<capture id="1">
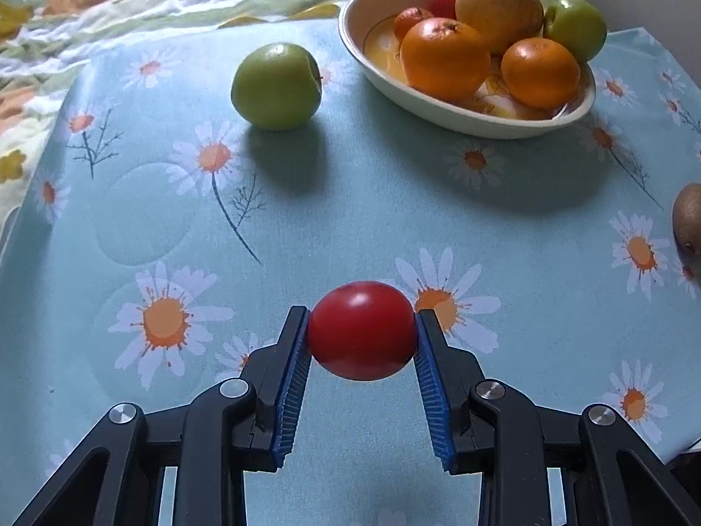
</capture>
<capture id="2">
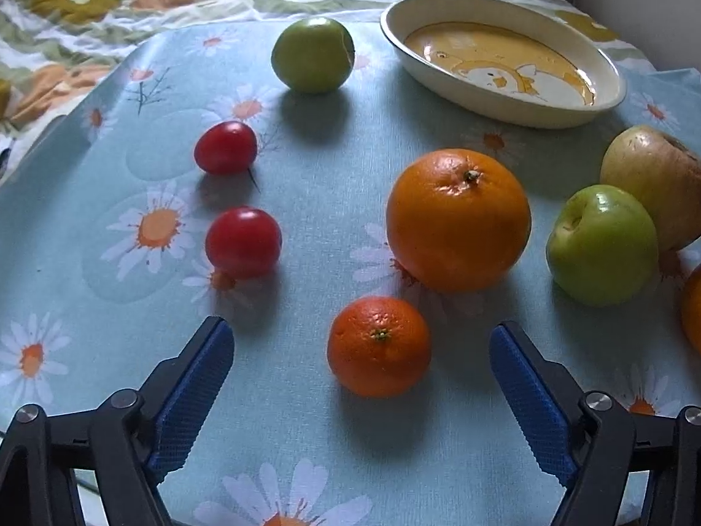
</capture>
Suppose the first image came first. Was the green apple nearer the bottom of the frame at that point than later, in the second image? no
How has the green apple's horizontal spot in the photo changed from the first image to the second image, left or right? right
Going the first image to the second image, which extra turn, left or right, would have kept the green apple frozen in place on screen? right
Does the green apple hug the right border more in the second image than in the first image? yes
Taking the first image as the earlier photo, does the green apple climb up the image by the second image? no
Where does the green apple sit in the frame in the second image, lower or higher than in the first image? lower
